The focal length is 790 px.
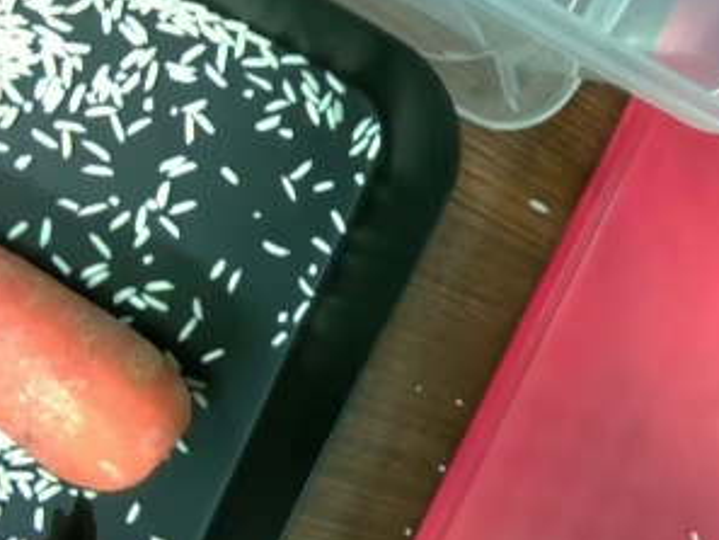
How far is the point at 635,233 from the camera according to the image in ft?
0.75

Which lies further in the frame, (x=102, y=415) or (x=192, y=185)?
(x=192, y=185)

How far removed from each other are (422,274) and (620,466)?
0.310 ft

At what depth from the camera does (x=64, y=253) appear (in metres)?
0.20

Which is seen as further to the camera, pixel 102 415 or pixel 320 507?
pixel 320 507

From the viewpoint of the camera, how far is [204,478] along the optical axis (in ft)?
0.73

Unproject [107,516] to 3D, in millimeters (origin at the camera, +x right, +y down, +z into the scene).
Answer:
(-66, 66, 221)

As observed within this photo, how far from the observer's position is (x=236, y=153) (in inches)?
8.09

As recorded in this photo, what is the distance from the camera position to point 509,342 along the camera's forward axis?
23.1 centimetres

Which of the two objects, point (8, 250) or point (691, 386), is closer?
point (8, 250)

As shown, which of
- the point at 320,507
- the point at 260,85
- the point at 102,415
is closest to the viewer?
the point at 102,415

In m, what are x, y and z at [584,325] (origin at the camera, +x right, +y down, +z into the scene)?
(0.069, 0.017, 0.233)

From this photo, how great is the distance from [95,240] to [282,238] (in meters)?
0.04

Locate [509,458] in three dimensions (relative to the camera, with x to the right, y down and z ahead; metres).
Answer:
(0.047, 0.059, 0.239)

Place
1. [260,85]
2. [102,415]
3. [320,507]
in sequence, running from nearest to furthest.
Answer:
[102,415] < [260,85] < [320,507]

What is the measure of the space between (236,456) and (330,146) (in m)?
0.09

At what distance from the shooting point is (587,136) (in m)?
0.22

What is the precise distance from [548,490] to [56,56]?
0.18 m

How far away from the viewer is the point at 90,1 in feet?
0.63

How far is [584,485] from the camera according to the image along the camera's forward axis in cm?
24.5

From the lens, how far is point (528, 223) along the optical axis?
8.82 inches

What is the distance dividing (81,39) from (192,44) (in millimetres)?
24

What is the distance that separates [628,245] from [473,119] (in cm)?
6.3
